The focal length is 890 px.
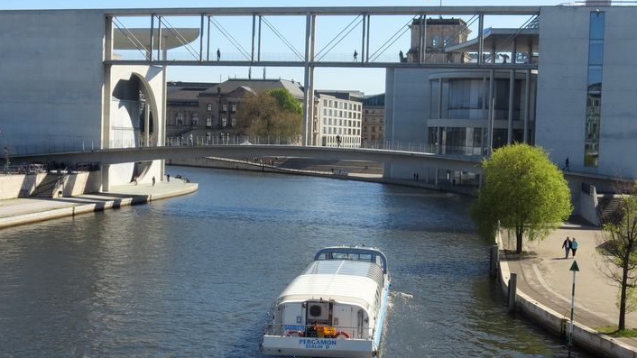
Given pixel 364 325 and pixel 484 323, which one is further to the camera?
pixel 484 323

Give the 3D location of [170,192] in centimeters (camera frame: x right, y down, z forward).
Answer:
(-1329, 122, 7972)

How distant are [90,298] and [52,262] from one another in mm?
8471

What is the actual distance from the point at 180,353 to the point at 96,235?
26596 mm

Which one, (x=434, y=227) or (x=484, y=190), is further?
(x=434, y=227)

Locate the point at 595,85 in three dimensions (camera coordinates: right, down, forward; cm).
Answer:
(2034, -690, 6487)

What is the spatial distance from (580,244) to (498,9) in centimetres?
2589

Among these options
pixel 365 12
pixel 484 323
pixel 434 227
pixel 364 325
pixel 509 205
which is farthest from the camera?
pixel 365 12

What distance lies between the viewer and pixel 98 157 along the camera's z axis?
7519cm

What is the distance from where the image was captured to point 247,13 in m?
73.2

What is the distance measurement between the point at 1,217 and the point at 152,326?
27960 millimetres

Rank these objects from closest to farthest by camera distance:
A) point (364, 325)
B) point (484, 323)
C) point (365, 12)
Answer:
point (364, 325) < point (484, 323) < point (365, 12)

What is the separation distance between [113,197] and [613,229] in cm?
5229

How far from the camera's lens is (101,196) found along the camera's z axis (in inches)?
2887

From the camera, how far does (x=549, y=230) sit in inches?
1760

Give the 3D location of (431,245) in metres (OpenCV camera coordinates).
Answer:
(6.42, 3.79, 49.99)

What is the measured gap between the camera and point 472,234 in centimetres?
5598

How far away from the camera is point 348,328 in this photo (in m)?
24.8

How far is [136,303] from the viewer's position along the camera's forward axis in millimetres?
32429

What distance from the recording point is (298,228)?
2233 inches

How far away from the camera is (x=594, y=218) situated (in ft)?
186

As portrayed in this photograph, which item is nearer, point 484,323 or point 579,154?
point 484,323

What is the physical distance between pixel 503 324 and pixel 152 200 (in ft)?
162
